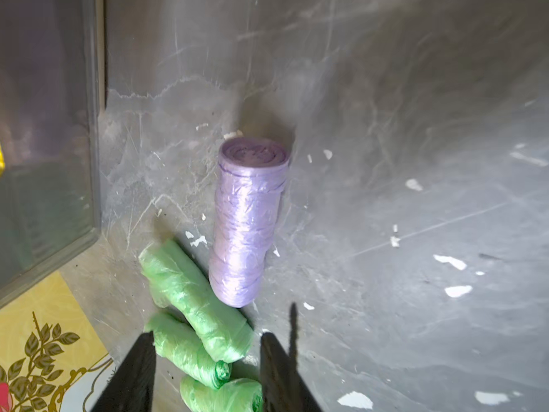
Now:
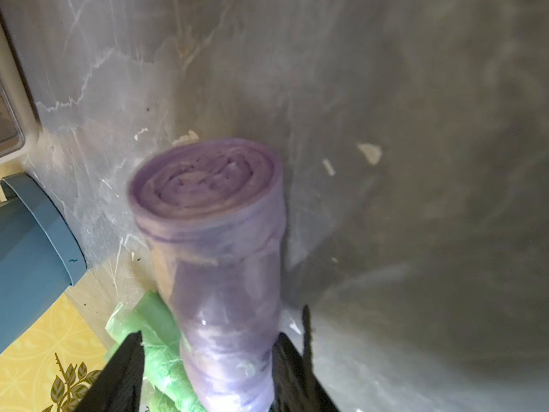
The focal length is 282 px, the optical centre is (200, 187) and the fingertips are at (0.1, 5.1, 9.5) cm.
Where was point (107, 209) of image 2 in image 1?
[148, 175]
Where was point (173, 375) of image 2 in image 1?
[186, 291]
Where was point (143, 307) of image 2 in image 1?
[166, 246]
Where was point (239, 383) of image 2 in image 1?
[246, 269]
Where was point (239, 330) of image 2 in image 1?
[256, 231]
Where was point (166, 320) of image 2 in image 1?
[182, 256]
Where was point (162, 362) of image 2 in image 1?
[178, 282]
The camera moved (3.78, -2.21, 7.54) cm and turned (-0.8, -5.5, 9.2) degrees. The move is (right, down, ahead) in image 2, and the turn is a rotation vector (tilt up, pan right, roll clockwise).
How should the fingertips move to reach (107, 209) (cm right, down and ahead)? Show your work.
Match in image 1: (148, 175)
Lens distortion: small
With the camera's turn undone = (148, 175) rotated by (0.8, 5.5, -9.2) degrees = (174, 177)
Shift in x = 174 - 107 = 67 px
Pixels from centre = 174 - 200 = -26 px
Depth = (focal length * move right - pixels from centre * move ahead) / shift = (282 * 3.78 - (-26) * 7.54) / 67 = (1065.96 - (-196.04)) / 67 = 1262 / 67 = 18.8 cm
Right of the camera = (x - centre x) * depth / focal length = (107 - 200) * 18.8 / 282 = -6.2 cm
Down from the camera = (y - centre y) * depth / focal length = (209 - 187) * 18.8 / 282 = 1.5 cm
Offset = (right, down, depth) - fingertips = (-6.2, 1.5, 18.8) - (0.1, 5.1, 9.5) = (-6.3, -3.6, 9.3) cm
Between the fingers? no
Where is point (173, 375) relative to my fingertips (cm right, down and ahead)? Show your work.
Match in image 1: (186, 291)
Lens distortion: small
With the camera's turn undone = (186, 291) rotated by (0.8, 5.5, -9.2) degrees = (229, 286)
Shift in y = 286 - 375 = -89 px
Pixels from centre = 286 - 187 = 99 px
Depth = (focal length * move down - pixels from centre * move ahead) / shift = (282 * (-2.21) - 99 * 7.54) / (-89) = (-623.22 - 746.46) / (-89) = -1369.68 / (-89) = 15.4 cm
Right of the camera ≈ -1.5 cm
Down from the camera ≈ 9.6 cm
Offset = (right, down, depth) - fingertips = (-1.5, 9.6, 15.4) - (0.1, 5.1, 9.5) = (-1.6, 4.5, 5.9) cm
Between the fingers? no
